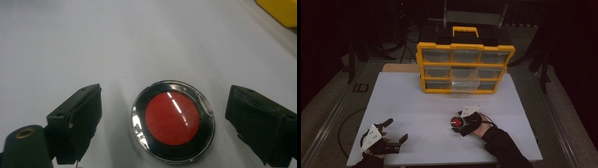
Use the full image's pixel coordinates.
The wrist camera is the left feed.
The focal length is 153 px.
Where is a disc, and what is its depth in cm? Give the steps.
Pixel: (171, 121)
Opposite edges: (132, 122), (213, 122)
Size in pixels = 213 − 132 = 81 px
Physical size ≈ 5.9 cm
Depth = focal length × physical size ÷ size in pixels = 153 × 5.9 ÷ 81 = 11.1 cm
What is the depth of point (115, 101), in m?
0.126
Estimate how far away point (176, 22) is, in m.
0.174
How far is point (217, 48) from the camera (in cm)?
15.6
